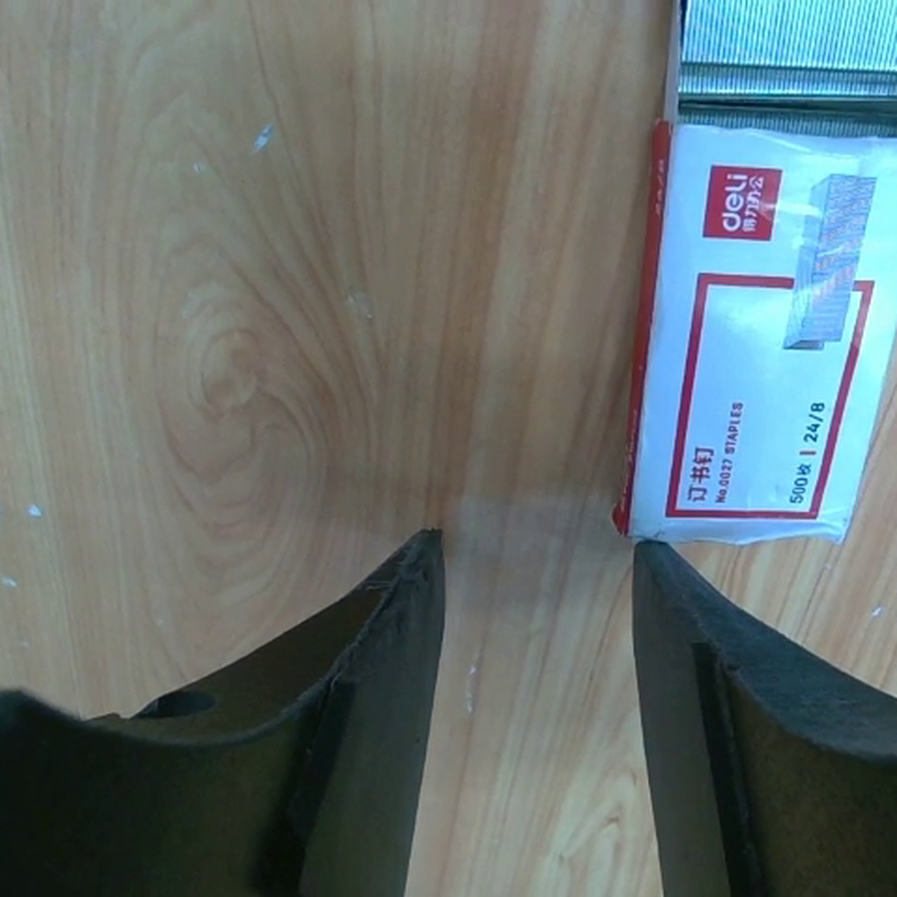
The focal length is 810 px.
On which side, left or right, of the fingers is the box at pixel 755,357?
Right.

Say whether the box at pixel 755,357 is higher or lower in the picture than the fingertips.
Higher.

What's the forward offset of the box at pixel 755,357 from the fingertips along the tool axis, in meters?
Approx. 0.010 m.

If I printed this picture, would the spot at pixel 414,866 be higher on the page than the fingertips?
No.

